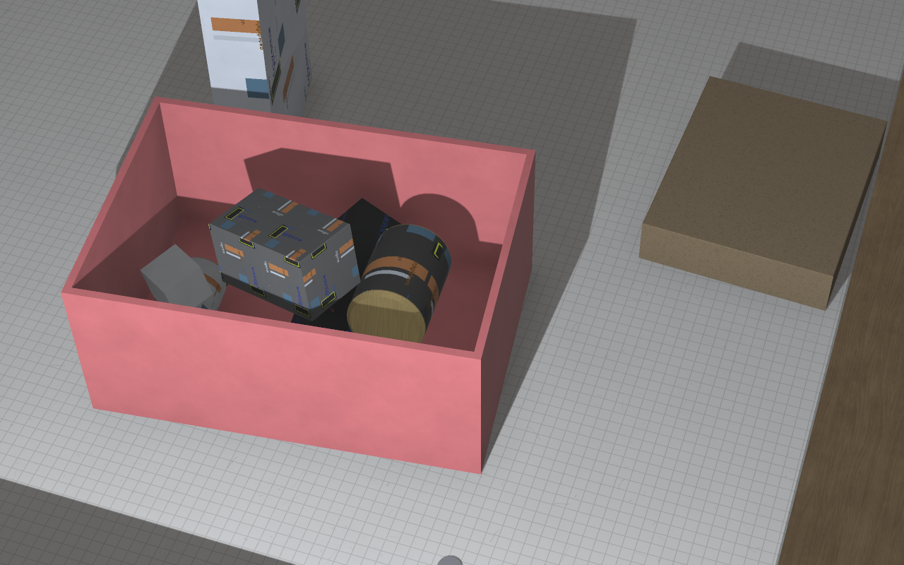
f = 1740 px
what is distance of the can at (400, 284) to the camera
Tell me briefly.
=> It's about 1.57 meters away.
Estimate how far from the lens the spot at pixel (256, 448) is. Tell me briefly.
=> About 1.64 meters.
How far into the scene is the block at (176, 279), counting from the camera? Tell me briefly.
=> I'd estimate 1.64 meters.
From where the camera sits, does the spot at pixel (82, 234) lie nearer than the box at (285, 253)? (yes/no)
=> No
